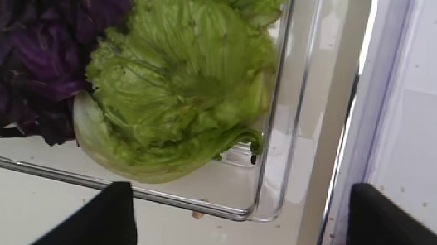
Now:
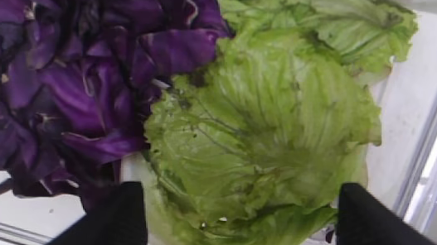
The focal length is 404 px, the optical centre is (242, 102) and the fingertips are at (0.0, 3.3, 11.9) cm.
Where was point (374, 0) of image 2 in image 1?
out of view
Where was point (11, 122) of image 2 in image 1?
out of view
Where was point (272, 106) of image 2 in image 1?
[177, 41]
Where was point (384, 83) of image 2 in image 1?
[279, 25]
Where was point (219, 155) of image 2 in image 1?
[146, 87]
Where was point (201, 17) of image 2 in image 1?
out of view
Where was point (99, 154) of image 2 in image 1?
[54, 94]
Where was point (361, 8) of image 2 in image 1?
out of view
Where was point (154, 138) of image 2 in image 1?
[93, 77]
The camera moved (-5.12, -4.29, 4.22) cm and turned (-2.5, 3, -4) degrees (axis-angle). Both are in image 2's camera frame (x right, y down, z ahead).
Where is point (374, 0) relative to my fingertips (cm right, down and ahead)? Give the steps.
In image 1: out of view, so can't triangulate
Depth ≈ 15.5 cm
Right of the camera = (x - centre x) * depth / focal length = (374 - 242) * 15.5 / 404 = 5.1 cm
Down from the camera = (y - centre y) * depth / focal length = (0 - 102) * 15.5 / 404 = -3.9 cm
Offset = (right, down, depth) - fingertips = (5.1, -3.9, 15.5) - (0.0, 3.3, 11.9) = (5.1, -7.2, 3.6) cm
Between the fingers? no
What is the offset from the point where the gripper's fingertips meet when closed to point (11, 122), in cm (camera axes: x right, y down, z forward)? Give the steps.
In image 1: out of view, so can't triangulate
Depth ≈ 18.5 cm
Right of the camera = (x - centre x) * depth / focal length = (11 - 242) * 18.5 / 404 = -10.6 cm
Down from the camera = (y - centre y) * depth / focal length = (122 - 102) * 18.5 / 404 = 0.9 cm
Offset = (right, down, depth) - fingertips = (-10.6, 0.9, 18.5) - (0.0, 3.3, 11.9) = (-10.6, -2.4, 6.6) cm
Between the fingers? no
